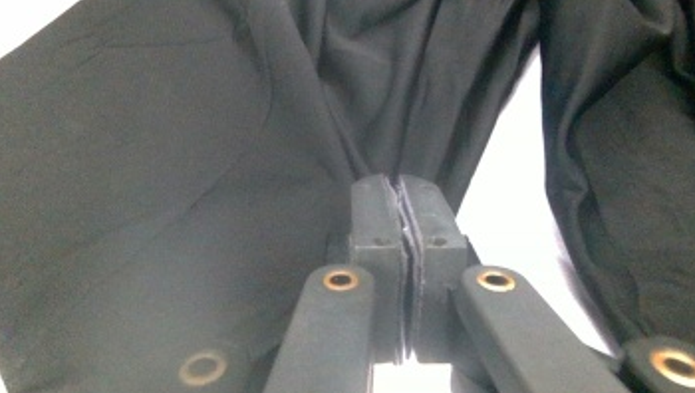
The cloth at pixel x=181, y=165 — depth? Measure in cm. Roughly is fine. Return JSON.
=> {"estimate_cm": 17}
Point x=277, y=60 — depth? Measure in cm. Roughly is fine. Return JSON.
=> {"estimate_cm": 17}
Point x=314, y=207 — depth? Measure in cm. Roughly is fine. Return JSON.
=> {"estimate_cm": 16}
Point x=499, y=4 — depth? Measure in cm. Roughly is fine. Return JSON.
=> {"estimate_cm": 17}
